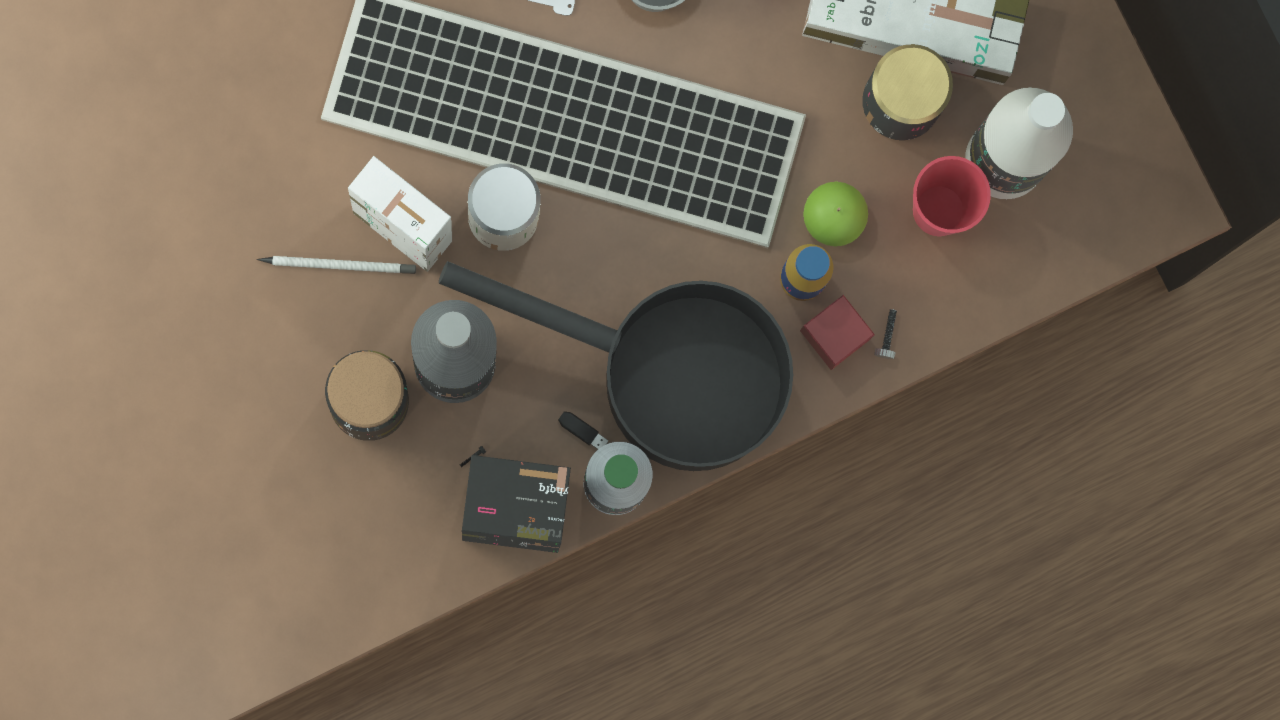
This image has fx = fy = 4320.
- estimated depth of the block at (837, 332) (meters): 4.0
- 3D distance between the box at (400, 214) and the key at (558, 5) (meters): 0.3
